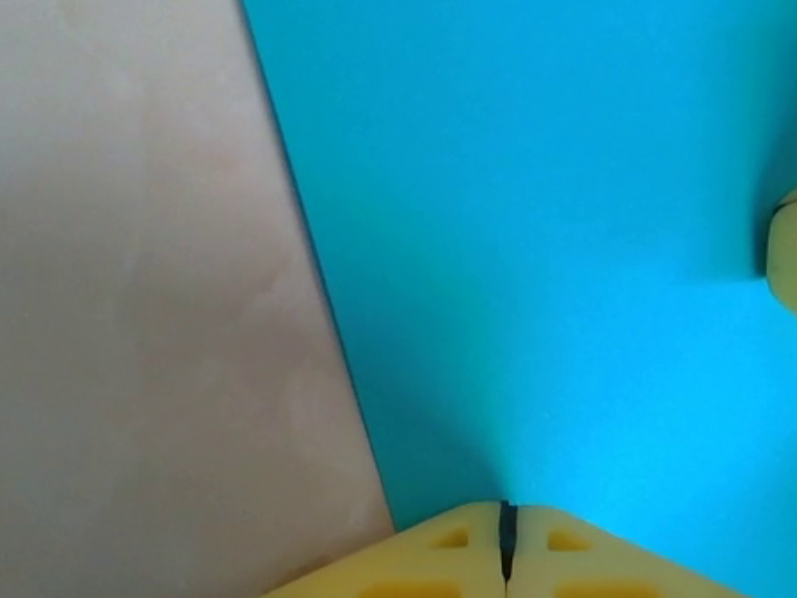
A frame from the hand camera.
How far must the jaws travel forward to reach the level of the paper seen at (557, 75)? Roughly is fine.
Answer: roughly 1 in
